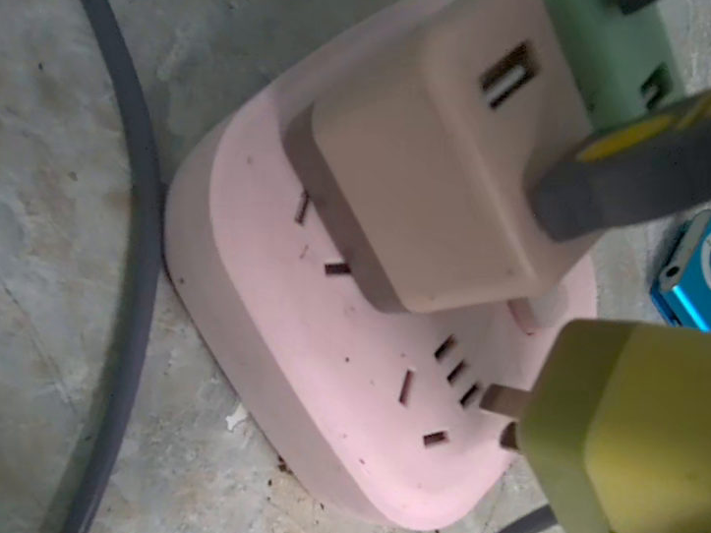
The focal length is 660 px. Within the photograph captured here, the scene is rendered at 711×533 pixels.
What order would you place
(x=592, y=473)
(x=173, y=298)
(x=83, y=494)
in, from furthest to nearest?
(x=173, y=298) → (x=83, y=494) → (x=592, y=473)

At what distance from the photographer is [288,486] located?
15.6 centimetres

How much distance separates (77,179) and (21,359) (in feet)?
0.12

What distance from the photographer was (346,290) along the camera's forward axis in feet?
0.45

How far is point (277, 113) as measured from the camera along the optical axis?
13.3 cm

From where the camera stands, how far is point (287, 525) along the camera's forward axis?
0.502 feet

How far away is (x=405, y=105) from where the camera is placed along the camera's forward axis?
100 millimetres

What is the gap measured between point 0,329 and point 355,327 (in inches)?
2.74

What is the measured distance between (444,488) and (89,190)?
0.318 ft

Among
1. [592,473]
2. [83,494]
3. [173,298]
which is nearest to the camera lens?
[592,473]

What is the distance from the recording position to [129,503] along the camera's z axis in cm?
13.2

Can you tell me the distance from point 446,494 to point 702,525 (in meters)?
0.06

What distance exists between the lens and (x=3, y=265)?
0.419ft

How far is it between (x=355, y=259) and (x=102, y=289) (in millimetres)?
53

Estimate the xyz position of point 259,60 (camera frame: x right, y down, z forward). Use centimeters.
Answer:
(-2.4, -4.5, 17.0)

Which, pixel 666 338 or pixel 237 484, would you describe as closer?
pixel 666 338

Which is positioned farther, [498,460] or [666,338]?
[498,460]

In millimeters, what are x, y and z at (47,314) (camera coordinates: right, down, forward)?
(-62, 10, 131)

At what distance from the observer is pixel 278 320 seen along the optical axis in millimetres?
127

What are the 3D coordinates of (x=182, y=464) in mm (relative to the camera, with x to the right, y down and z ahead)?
(-39, 42, 141)

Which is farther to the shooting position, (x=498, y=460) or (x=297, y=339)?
(x=498, y=460)

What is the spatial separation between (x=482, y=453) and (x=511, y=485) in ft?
0.18

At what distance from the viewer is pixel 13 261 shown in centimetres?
12.9
